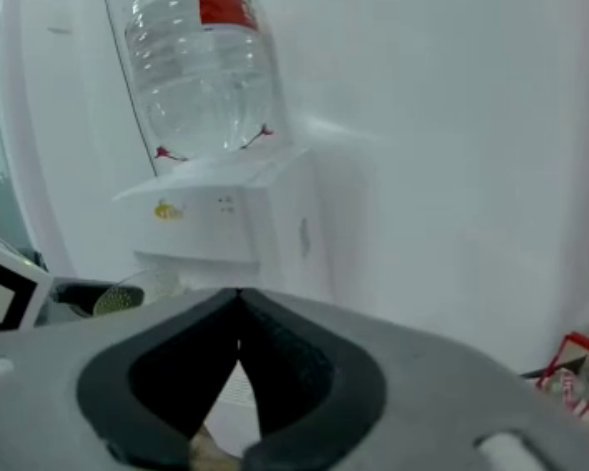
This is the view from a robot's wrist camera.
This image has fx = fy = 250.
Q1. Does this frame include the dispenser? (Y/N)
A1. Y

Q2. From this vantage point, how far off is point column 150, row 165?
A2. I'd estimate 25.4 inches.

